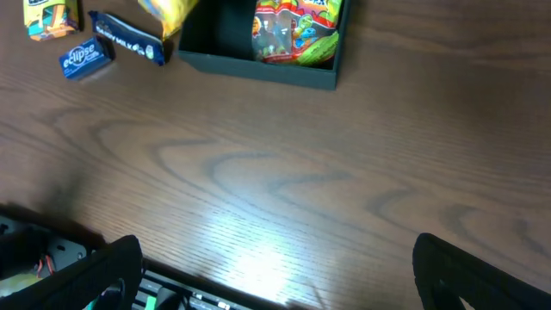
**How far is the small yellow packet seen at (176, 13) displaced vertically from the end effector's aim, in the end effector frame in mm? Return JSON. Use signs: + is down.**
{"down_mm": -89}

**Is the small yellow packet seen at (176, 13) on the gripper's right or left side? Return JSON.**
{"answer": "left"}

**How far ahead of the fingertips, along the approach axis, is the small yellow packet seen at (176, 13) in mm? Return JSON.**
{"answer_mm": 359}

